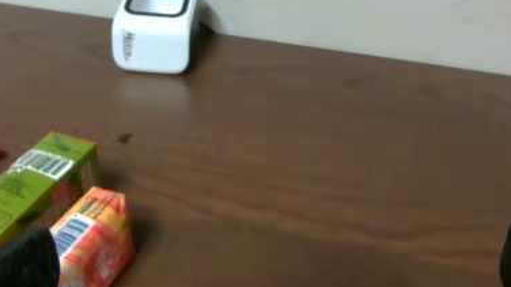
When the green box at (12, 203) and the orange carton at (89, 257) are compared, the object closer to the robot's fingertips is the orange carton.
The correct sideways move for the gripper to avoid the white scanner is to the right.
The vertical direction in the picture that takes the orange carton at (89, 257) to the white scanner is up.
